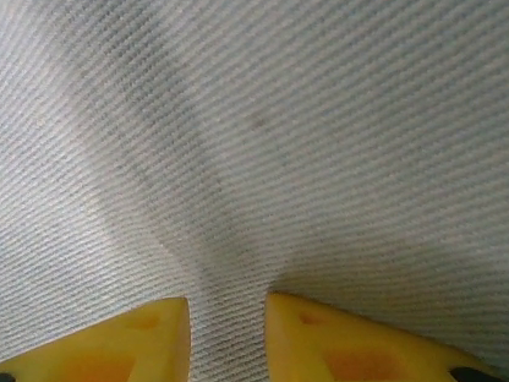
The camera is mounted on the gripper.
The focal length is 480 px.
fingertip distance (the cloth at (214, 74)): 0.049 meters.
